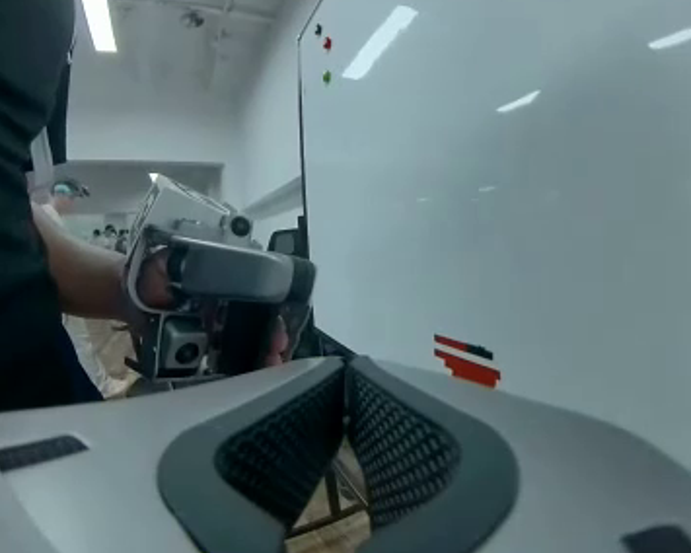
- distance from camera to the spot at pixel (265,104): 224 cm
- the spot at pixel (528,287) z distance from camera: 27 cm
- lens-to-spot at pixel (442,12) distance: 27 cm
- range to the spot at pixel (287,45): 172 cm
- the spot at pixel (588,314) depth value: 22 cm
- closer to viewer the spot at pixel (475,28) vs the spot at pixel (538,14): The spot at pixel (538,14)
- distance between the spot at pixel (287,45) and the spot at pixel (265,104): 61 cm
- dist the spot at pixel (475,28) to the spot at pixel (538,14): 8 cm
